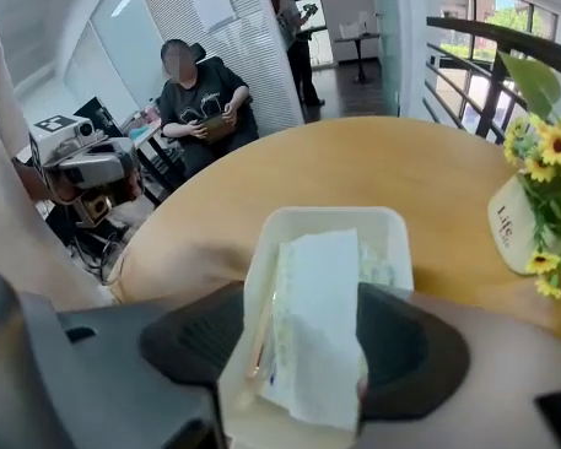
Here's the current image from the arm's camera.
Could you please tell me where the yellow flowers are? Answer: In the pot at the right
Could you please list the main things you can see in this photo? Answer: I can see a round table, a white container with packets in it, yellow flowers in a pot, a seated person, another person standing in the background, and some equipment on the left.
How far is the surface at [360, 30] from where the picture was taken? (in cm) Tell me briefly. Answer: 165.7 cm from the camera.
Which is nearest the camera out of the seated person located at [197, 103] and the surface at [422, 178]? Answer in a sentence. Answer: The surface at [422, 178] is closest.
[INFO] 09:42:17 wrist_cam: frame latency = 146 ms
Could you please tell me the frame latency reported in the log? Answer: The reported frame latency is 146 ms.
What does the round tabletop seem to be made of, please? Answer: Wood, or a wood-look material
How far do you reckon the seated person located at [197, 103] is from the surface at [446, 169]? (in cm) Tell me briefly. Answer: Around 134.6 cm, point to point.
